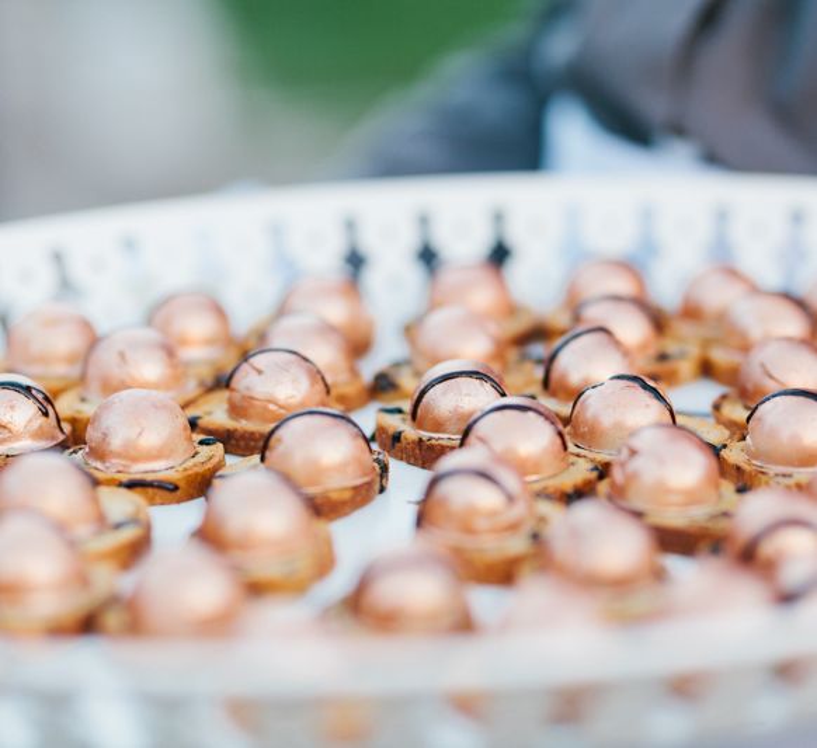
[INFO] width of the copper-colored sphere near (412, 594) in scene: 29 mm
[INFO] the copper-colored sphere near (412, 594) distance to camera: 482 mm
